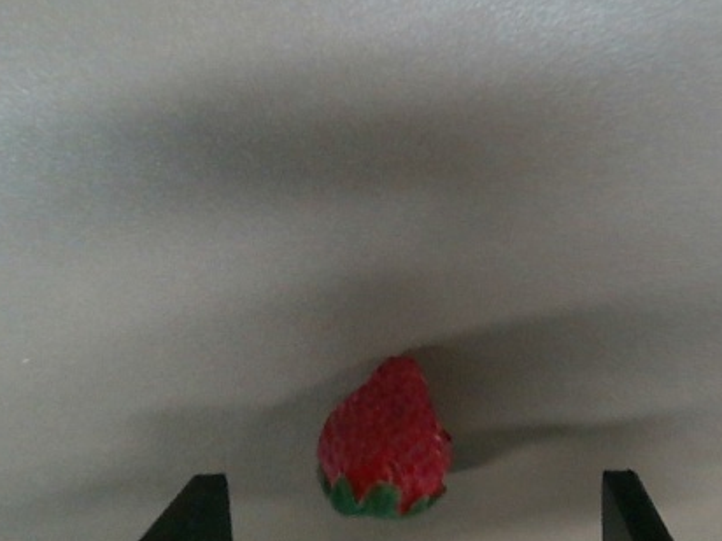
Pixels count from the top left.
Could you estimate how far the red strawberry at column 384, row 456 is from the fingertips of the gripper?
1.3 cm
